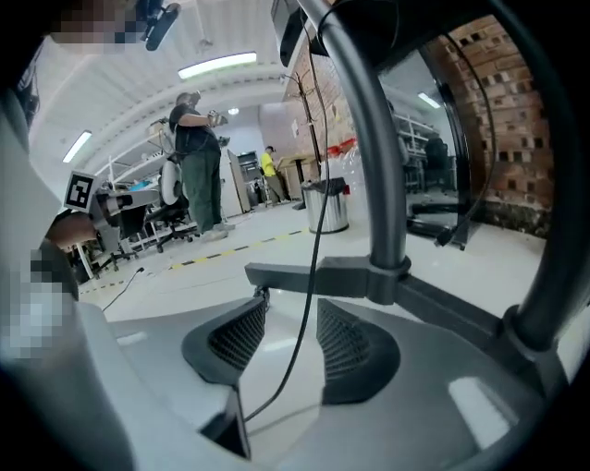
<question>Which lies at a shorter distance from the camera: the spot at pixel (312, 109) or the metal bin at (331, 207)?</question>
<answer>The metal bin at (331, 207) is closer to the camera.</answer>
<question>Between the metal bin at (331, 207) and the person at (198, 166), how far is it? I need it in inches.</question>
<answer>Roughly 43.2 inches in a straight line.</answer>
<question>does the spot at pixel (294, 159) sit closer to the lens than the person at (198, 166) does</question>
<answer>No</answer>
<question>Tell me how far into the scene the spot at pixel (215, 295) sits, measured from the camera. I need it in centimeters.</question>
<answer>Somewhere near 39.5 centimeters.</answer>
